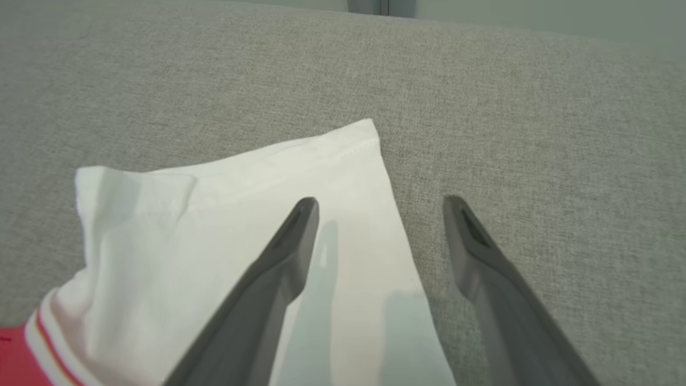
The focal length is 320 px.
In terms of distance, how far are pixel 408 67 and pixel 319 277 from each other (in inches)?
4.00

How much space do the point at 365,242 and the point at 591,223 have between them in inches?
3.31

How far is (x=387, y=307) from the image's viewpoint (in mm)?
105

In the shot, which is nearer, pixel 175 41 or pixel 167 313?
pixel 167 313

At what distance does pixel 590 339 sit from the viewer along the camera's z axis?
0.10 metres

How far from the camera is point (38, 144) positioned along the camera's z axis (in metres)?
0.15

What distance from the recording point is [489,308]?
0.233ft

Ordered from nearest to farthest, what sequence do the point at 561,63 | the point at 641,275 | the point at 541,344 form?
the point at 541,344
the point at 641,275
the point at 561,63

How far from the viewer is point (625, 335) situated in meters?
0.10

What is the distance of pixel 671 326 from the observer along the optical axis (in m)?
0.10

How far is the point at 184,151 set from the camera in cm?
14.0

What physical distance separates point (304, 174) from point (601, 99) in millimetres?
135

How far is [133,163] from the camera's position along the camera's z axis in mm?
140

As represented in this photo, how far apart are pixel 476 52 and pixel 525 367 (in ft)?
0.45

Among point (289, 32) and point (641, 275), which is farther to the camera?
point (289, 32)

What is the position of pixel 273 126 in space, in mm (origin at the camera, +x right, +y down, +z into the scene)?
(-30, -29, 139)

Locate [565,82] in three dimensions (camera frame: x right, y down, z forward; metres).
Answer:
(0.102, -0.050, 0.133)

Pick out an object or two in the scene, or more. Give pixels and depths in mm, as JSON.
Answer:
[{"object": "white sleeve", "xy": [215, 220], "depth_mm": 119}]
